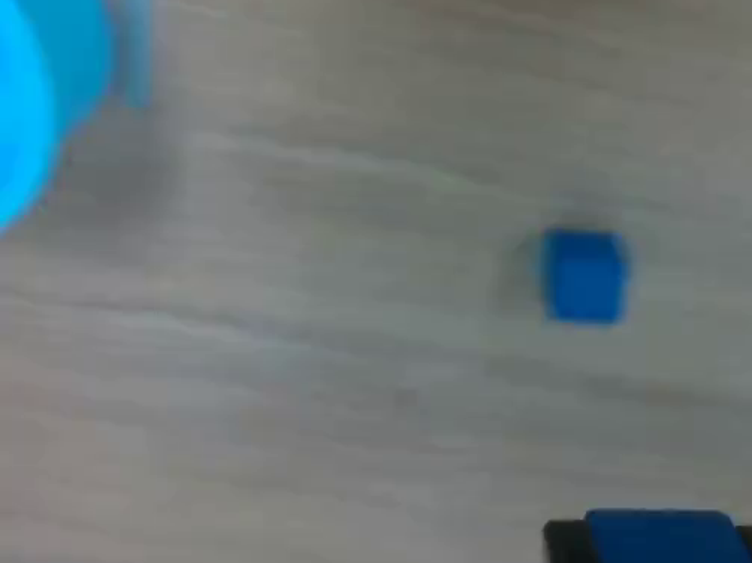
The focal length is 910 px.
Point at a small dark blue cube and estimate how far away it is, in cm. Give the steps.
Pixel: (586, 262)
Opposite edges: (586, 230), (586, 323)
Span in pixels = 323 - 230 = 93 px
Real span ≈ 3.5 cm
Distance from the camera = focal length · real span / span in pixels = 910 · 3.5 / 93 = 34.2 cm
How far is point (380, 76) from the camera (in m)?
0.308
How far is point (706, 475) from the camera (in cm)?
38.5
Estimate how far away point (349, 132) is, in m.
0.317
